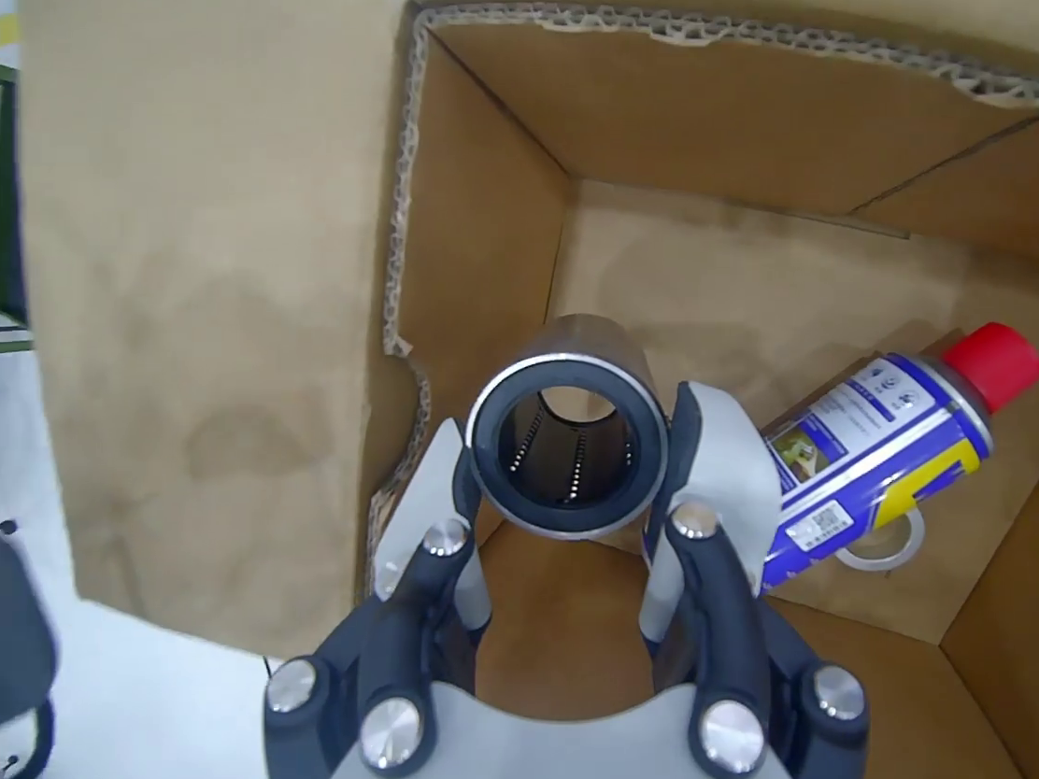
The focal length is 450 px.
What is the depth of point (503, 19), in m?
0.101
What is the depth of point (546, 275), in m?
0.247
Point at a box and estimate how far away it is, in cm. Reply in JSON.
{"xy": [746, 120], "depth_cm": 12.9}
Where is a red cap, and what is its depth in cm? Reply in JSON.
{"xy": [992, 366], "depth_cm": 17.8}
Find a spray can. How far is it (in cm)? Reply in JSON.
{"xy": [876, 457], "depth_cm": 18.4}
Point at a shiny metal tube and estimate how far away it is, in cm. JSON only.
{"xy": [567, 437], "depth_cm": 15.2}
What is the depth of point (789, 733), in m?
0.066
